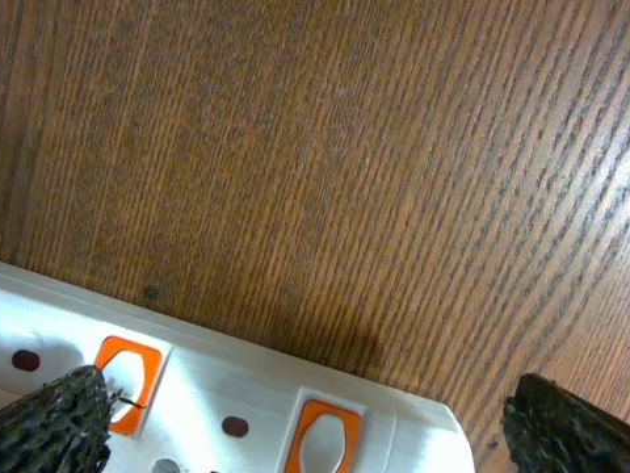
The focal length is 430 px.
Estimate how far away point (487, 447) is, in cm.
13.4
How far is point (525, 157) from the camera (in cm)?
12.3
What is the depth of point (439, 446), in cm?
11.2
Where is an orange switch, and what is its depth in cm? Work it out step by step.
Pixel: (323, 446)
Edge pixels: (295, 434), (354, 450)
Apparent span = sqrt((354 - 295)^2 + (450 - 434)^2) = 61 px
Real span: about 1.6 cm
Depth = focal length * real span / apparent span = 430 * 1.6 / 61 = 11.3 cm
